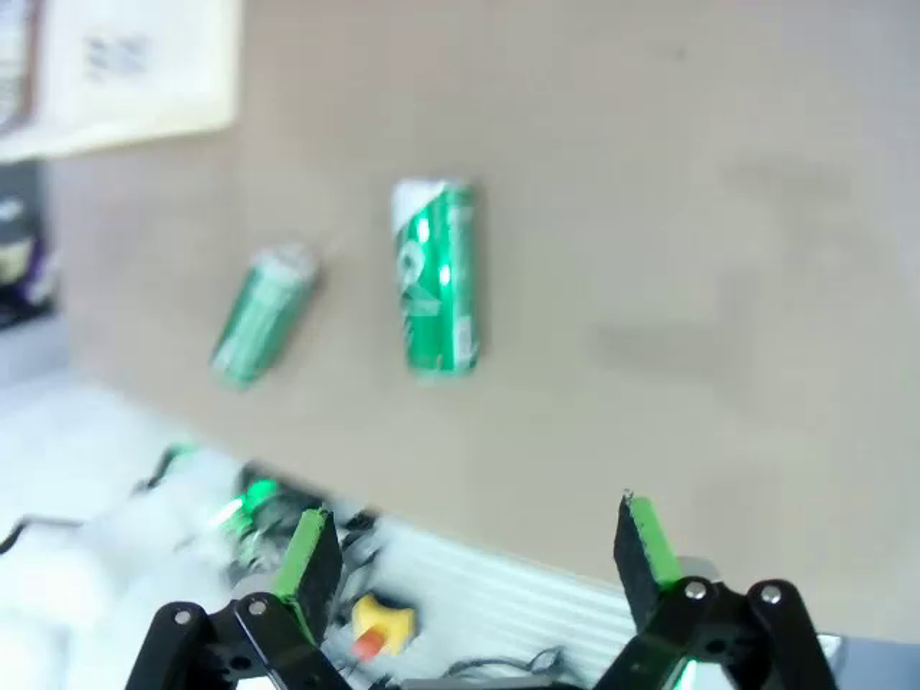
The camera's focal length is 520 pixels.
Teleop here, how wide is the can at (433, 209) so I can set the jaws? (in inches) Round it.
2 inches
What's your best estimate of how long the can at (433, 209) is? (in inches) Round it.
5 inches
